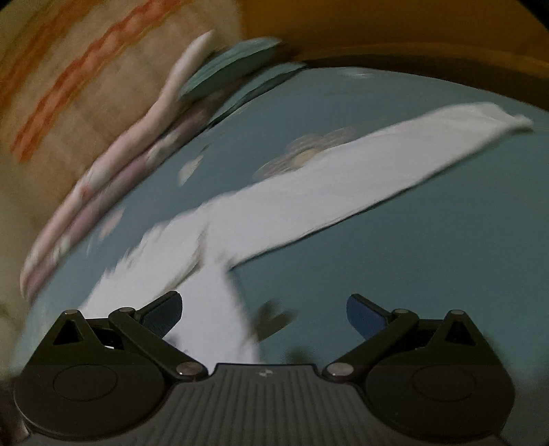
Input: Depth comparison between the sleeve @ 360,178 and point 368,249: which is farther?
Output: sleeve @ 360,178
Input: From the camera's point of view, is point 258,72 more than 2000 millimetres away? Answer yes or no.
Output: no
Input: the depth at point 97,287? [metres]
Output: 0.505
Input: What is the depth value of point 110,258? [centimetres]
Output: 57.7
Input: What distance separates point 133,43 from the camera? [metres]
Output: 1.580
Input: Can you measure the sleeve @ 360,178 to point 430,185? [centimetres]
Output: 7.9
